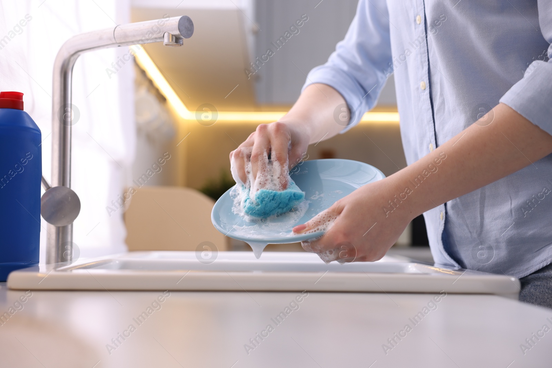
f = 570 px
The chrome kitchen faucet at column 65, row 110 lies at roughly 0.71 meters from the camera.
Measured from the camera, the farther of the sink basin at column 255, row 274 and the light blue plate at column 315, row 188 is the light blue plate.
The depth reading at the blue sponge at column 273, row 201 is 0.65 meters.
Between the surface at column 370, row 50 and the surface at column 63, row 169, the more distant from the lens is the surface at column 370, row 50.
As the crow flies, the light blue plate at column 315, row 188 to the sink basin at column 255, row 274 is 0.17 meters.
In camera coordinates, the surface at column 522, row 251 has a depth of 0.63 meters.
